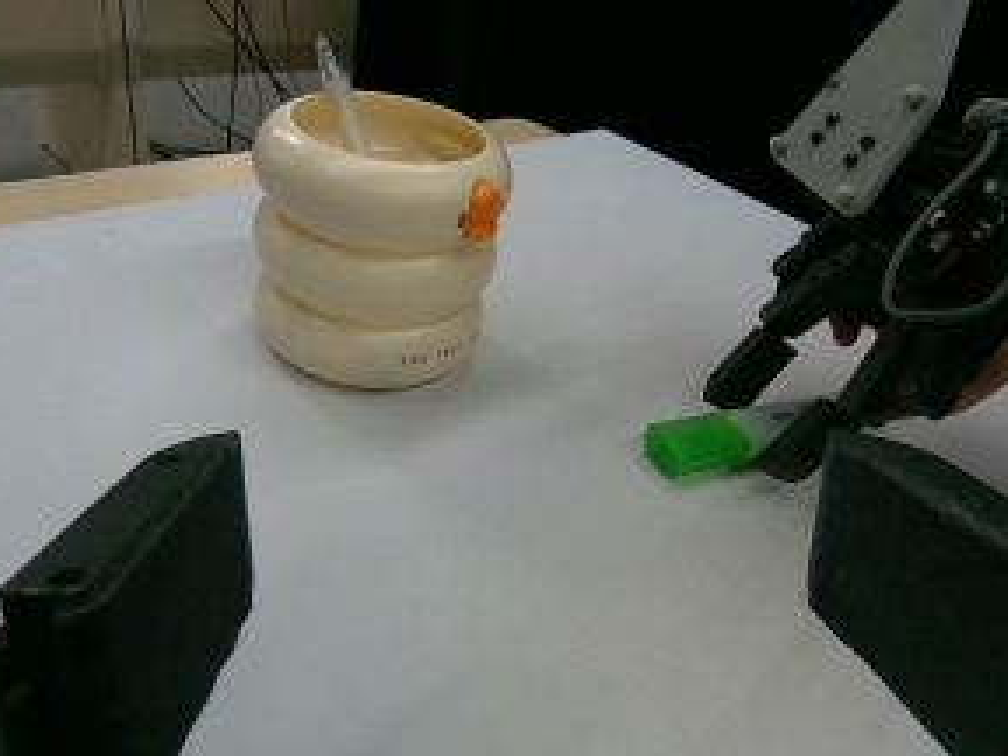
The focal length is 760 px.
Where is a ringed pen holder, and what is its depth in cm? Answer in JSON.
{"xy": [376, 222], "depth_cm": 27.1}
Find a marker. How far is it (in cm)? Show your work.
Location: (712, 442)
Edge pixels: (728, 414), (736, 469)
Apparent size = sqrt((736 - 728)**2 + (469 - 414)**2) = 56 px
True size ~ 2.4 cm
Distance = focal length * true size / apparent size = 760 * 2.4 / 56 = 32.6 cm
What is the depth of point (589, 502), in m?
0.297
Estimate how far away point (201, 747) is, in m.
0.196
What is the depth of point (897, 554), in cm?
8.3
